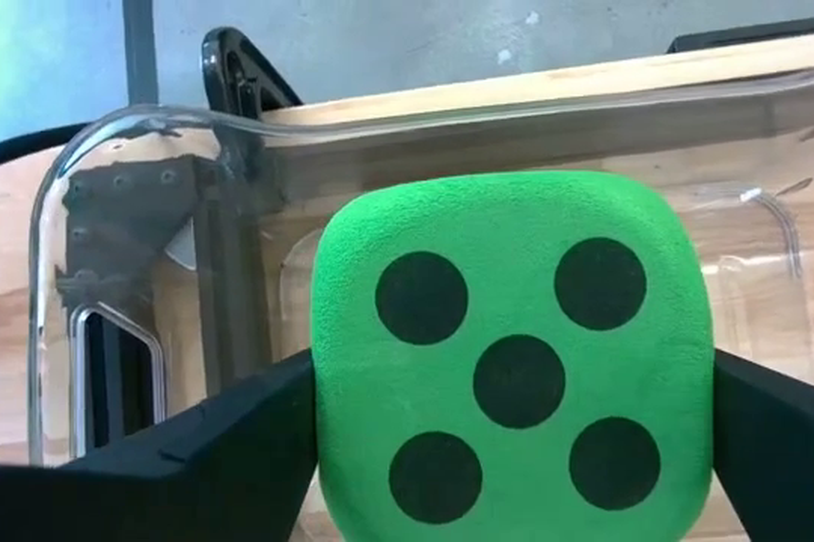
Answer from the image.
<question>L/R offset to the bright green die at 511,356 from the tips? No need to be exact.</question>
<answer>Roughly 2 mm to the left for the bright green die at 511,356.</answer>
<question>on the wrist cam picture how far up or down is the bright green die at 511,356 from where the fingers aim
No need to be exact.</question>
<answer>Approximately 12 mm up.</answer>
